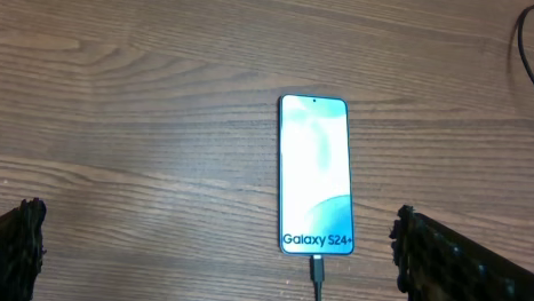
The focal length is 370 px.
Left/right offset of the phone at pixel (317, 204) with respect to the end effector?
From here, 9.3 cm right.
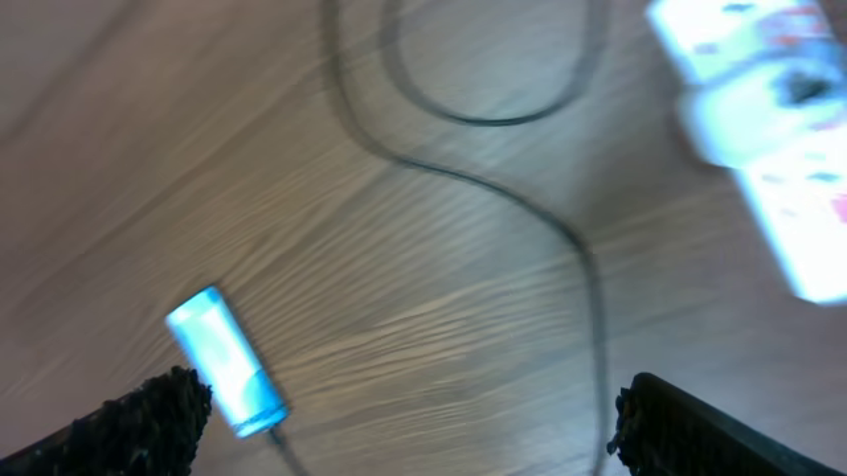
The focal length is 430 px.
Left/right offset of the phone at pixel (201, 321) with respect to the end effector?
From here, 22.9 cm left.
